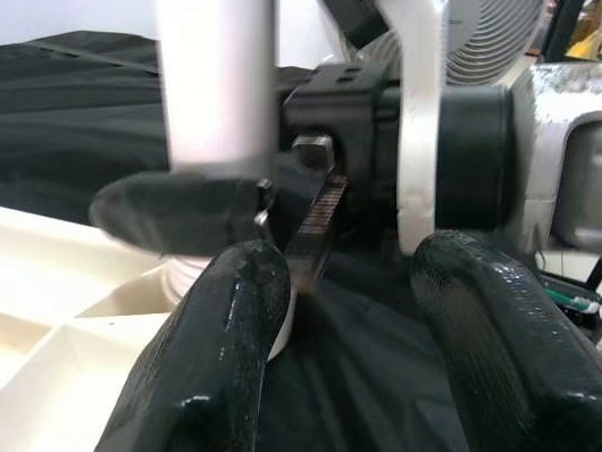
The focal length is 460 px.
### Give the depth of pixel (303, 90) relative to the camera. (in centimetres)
14.4

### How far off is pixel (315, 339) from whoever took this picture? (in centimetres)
22.7

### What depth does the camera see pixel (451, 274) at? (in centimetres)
7.7

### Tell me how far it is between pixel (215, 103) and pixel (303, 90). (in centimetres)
2.9

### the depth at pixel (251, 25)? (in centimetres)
14.2

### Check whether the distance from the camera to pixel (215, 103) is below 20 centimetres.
yes

